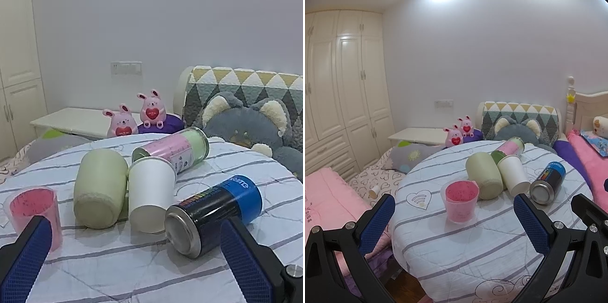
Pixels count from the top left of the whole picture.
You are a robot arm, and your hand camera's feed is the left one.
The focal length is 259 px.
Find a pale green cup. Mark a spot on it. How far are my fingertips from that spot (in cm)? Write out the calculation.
Where the fingertips would meet: at (137, 223), depth ≈ 12.9 cm
Pale green cup: at (98, 189), depth ≈ 32.8 cm
Forward = object depth − fingertip depth = 32.8 − 12.9 = 19.9 cm
Right of the fingertips ≈ -4.9 cm
Down from the fingertips ≈ 1.1 cm
Straight-line distance = √(forward² + right² + down²) = √(19.9² + (-4.9)² + 1.1²) = 20.5 cm
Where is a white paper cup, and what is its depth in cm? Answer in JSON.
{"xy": [151, 193], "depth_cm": 31.8}
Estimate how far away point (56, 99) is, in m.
2.112
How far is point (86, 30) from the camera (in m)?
1.648
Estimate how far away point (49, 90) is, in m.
2.127
